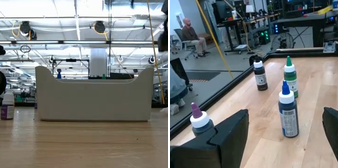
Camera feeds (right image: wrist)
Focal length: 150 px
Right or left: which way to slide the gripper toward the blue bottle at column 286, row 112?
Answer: Right.
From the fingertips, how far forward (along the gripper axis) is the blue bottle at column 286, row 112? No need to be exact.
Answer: 0.15 meters.
